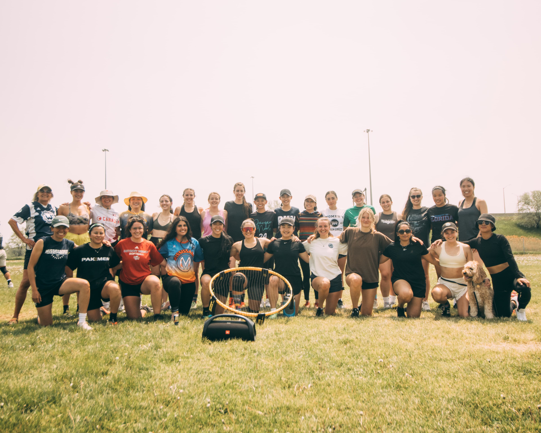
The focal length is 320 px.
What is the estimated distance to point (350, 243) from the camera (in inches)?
279

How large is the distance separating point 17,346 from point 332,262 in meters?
5.65

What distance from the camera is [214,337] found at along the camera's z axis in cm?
479

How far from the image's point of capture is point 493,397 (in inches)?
123

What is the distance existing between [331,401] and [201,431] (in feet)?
4.18

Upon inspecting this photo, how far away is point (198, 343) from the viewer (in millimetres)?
4668

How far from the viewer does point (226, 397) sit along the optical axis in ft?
10.5

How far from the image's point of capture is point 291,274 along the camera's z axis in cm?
695

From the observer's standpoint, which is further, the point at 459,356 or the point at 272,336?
the point at 272,336

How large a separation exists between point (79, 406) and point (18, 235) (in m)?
5.16

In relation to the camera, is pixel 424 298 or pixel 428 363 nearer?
pixel 428 363

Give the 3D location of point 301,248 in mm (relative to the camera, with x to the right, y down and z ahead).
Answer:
(684, 715, 7145)

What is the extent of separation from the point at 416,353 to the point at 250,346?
225 cm

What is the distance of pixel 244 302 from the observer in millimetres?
7695

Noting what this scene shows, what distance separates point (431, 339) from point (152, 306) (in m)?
5.79

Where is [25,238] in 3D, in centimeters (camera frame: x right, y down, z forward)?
(-514, 46, 669)

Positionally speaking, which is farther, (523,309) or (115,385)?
(523,309)

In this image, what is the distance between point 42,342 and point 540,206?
262ft

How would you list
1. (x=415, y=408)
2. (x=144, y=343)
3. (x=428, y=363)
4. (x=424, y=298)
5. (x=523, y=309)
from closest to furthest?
(x=415, y=408)
(x=428, y=363)
(x=144, y=343)
(x=523, y=309)
(x=424, y=298)

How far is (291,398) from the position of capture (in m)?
3.18

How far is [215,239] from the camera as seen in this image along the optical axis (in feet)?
23.2

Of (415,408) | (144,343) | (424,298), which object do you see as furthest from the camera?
(424,298)

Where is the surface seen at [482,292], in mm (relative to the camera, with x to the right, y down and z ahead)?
(4186, 1497, 6289)
